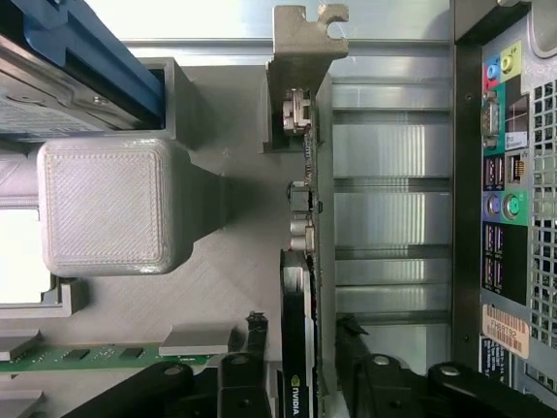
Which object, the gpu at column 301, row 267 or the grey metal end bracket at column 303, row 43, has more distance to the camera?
gpu

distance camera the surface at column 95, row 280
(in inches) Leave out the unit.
8.6

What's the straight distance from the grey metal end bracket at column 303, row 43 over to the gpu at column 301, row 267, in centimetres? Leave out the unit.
8.0

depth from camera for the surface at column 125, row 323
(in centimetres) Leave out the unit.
21.9

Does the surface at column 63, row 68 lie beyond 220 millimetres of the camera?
No

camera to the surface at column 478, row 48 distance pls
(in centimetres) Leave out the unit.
20.2

